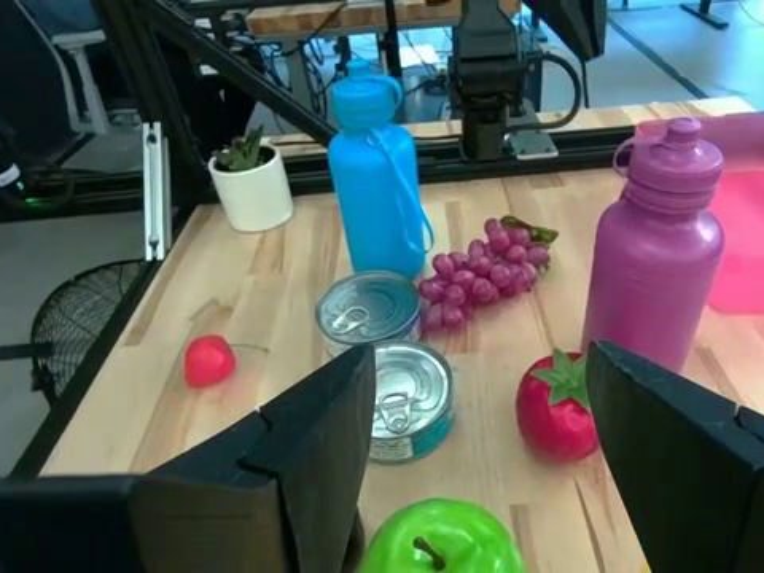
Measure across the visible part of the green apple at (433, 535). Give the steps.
Real size ≈ 6.6 cm
Edge pixels: (373, 535), (511, 535)
Size in the image = 511 - 373 = 138 px
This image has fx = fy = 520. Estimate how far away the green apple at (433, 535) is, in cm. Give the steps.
Distance = focal length * real size / size in the image = 520 * 6.6 / 138 = 24.9 cm
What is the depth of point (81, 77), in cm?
217.9
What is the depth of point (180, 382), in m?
0.412
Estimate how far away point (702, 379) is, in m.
0.382
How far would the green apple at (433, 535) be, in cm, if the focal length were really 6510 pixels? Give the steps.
Distance = focal length * real size / size in the image = 6510 * 6.6 / 138 = 311.3 cm
